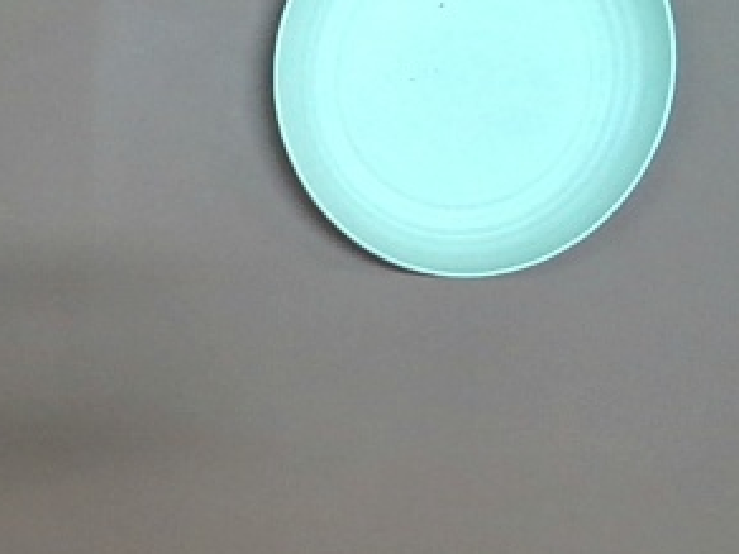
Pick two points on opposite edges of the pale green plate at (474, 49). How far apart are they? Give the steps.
Actual size: about 22.7 cm
Opposite edges: (274, 67), (674, 67)
Apparent size = 674 - 274 = 400 px
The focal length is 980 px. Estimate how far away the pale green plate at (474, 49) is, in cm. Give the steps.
Distance = focal length * actual size / apparent size = 980 * 22.7 / 400 = 55.6 cm
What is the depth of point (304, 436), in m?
0.61
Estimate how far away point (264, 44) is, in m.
0.56
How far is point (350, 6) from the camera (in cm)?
55.0
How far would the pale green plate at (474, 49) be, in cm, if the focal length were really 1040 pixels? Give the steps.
Distance = focal length * actual size / apparent size = 1040 * 22.7 / 400 = 59.0 cm
